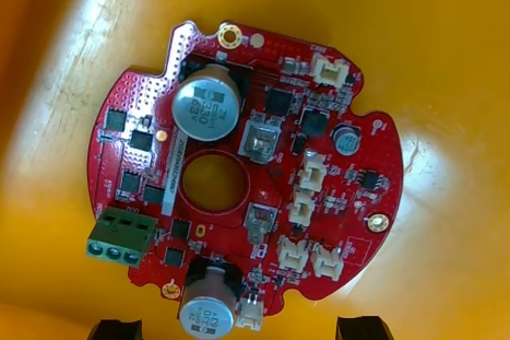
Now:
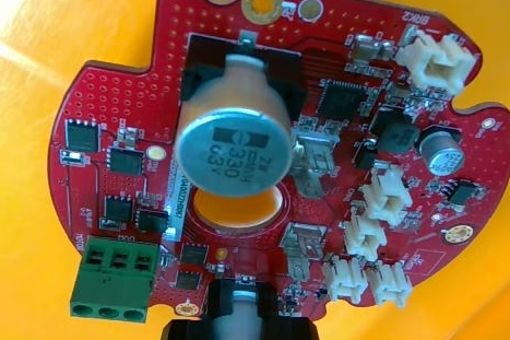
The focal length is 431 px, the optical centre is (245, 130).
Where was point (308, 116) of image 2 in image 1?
moved
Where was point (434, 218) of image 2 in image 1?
moved
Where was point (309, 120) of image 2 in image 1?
moved
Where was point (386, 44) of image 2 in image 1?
moved
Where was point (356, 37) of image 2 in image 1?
moved
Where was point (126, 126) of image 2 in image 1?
moved
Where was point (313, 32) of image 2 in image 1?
moved
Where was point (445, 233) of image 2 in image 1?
moved
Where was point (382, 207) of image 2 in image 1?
moved
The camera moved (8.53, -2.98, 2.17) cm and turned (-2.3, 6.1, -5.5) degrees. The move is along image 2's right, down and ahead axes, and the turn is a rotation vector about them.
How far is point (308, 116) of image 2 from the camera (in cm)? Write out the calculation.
Same point in image 1: it moved, so can't triangulate
Estimated depth ≈ 8.6 cm
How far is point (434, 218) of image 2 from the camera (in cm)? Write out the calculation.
Same point in image 1: it moved, so can't triangulate
Estimated depth ≈ 10.2 cm
